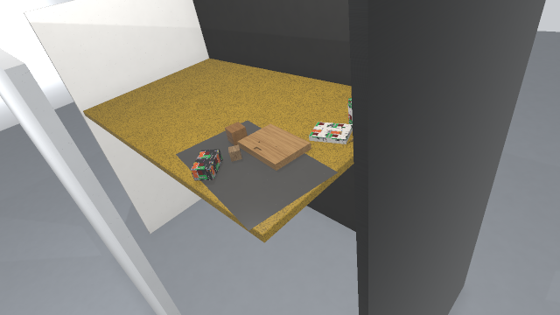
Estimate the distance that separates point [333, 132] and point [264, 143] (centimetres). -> 22.6 cm
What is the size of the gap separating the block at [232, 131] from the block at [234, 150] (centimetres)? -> 5.2 cm
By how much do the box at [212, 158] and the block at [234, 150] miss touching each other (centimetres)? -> 2.7 cm
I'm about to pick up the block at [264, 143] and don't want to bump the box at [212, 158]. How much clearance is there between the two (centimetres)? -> 7.7 cm
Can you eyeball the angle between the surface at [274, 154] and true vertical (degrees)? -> 90°
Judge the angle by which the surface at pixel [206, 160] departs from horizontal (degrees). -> 0°
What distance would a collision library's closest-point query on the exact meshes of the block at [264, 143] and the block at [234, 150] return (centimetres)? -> 1.6 cm
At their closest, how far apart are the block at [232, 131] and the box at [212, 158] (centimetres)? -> 7.9 cm
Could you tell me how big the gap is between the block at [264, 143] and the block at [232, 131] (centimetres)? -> 1.0 cm
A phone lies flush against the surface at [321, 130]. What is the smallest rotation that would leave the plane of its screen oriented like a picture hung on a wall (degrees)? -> 90°
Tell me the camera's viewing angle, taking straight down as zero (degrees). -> 56°
